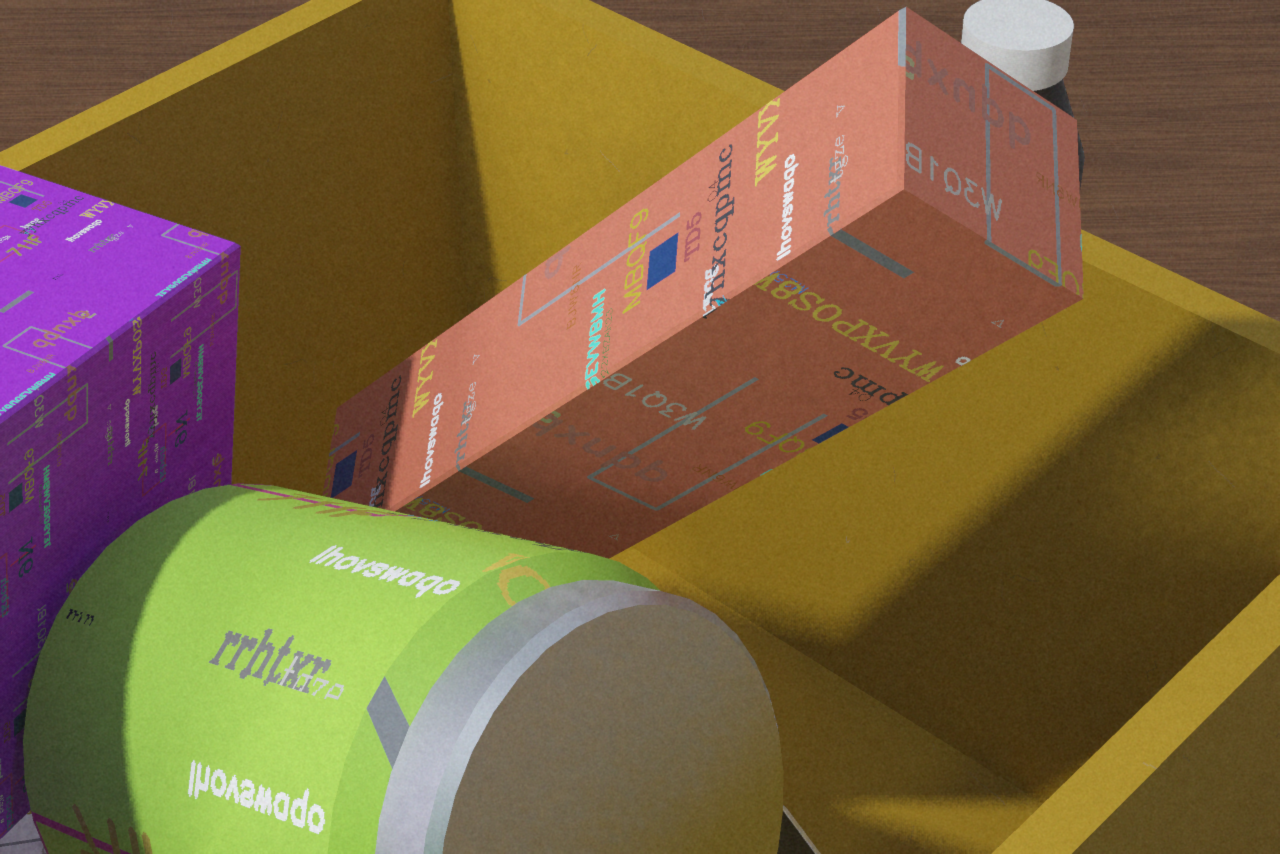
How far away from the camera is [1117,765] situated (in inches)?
15.57

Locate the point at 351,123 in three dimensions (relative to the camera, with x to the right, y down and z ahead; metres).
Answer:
(-0.075, -0.079, 0.611)

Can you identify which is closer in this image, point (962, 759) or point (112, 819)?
point (112, 819)

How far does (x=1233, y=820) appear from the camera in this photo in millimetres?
446

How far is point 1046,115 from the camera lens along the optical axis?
0.413 meters

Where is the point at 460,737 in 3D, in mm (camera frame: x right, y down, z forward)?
(-27, 47, 356)

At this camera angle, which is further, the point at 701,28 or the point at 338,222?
the point at 701,28

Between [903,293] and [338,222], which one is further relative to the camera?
[338,222]

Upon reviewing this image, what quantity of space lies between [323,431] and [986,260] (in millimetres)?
306

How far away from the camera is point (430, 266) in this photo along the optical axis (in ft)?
2.171

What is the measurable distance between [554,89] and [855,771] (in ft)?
0.637

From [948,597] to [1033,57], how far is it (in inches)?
5.99

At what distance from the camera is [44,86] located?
8.125 feet

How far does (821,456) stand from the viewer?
0.602m

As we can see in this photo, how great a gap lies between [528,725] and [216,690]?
0.060 metres

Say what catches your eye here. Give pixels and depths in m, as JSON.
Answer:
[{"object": "box", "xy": [739, 305], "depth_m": 0.407}]

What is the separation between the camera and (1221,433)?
50.3 centimetres

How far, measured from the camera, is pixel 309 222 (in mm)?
616
